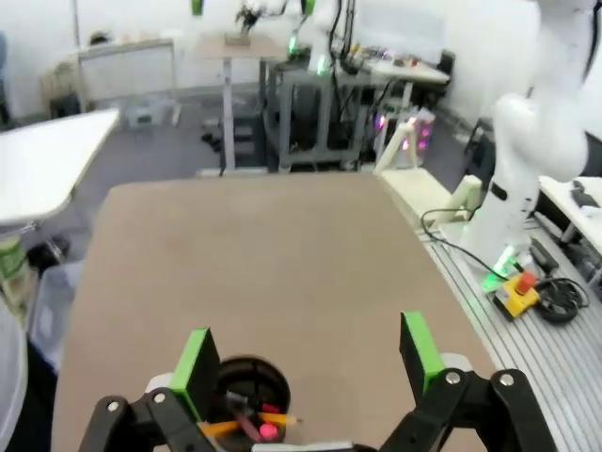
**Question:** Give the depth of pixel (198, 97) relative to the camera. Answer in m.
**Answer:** 3.57 meters.

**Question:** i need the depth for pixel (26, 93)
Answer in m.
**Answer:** 2.75 meters.

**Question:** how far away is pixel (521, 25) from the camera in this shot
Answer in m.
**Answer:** 2.28 meters.

